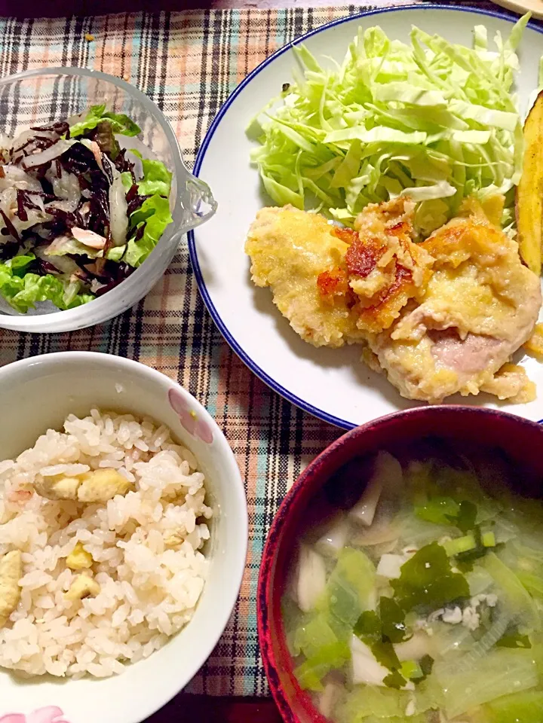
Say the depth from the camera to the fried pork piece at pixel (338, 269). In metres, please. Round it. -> About 0.42 m.
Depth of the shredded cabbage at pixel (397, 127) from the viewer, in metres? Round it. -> About 0.44 m.
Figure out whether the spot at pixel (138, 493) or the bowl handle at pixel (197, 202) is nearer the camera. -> The spot at pixel (138, 493).
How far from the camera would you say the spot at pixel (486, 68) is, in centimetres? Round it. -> About 44 cm.
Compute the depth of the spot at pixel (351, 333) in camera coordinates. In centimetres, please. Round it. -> About 42 cm.
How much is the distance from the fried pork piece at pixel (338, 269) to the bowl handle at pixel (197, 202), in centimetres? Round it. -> About 7 cm.
